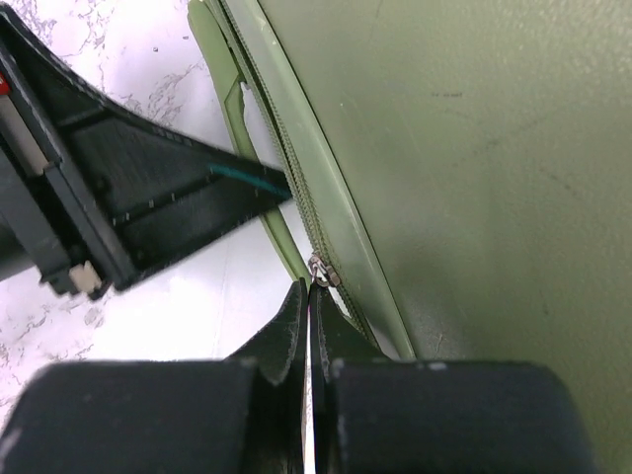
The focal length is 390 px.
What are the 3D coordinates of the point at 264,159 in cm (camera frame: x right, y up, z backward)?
(-3.4, 5.4, -26.7)

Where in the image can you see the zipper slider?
[321, 271]

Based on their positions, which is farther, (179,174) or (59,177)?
(179,174)

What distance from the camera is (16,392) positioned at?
23.9 cm

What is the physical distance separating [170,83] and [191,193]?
0.152 metres

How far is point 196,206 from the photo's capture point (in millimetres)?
159

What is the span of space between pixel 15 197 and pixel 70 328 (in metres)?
0.151

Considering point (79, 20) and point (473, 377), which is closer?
point (473, 377)

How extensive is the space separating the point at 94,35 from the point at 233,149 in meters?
0.130

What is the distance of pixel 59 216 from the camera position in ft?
0.446

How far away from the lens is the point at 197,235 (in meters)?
0.160

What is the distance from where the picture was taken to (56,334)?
24.5 cm

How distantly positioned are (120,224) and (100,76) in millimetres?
180

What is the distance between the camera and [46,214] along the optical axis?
132mm

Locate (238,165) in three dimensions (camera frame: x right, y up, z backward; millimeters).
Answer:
(-33, 31, -167)

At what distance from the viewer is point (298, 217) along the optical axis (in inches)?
10.40

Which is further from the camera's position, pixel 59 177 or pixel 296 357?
pixel 59 177

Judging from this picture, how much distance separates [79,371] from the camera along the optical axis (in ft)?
0.114
